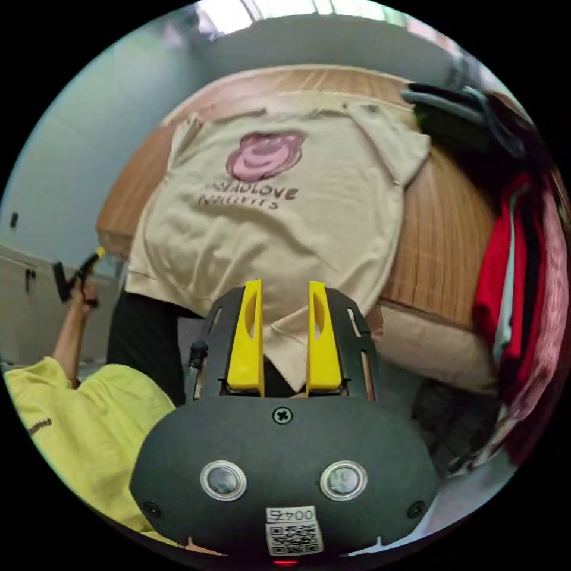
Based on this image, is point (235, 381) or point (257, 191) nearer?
point (235, 381)

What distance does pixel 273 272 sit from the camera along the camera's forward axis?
0.25 meters

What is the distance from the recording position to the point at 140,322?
26.9 cm

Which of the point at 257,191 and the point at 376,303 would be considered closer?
the point at 376,303

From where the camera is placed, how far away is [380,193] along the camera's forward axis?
23.5 centimetres

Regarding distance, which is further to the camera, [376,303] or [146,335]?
[146,335]

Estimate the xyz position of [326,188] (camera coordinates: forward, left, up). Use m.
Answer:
(0.257, -0.071, 0.179)

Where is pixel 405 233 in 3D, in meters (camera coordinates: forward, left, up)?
(0.224, -0.198, 0.094)

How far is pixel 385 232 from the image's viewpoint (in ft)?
0.72

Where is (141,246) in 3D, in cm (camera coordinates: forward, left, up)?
(31.4, 36.3, 11.0)

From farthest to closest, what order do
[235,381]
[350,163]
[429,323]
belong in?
[350,163], [429,323], [235,381]

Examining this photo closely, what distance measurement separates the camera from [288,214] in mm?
260

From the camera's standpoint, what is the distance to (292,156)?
0.928 ft

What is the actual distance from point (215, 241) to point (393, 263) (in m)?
0.30

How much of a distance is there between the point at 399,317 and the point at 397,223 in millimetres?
146

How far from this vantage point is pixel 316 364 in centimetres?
6.8

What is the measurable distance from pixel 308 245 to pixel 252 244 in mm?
92

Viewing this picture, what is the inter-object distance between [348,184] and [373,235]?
0.11 meters

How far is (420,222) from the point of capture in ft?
0.72

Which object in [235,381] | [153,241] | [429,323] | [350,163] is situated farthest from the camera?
[153,241]

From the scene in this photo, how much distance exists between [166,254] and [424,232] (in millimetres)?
511

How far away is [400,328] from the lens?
21.5cm

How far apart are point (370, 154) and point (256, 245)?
0.31 meters
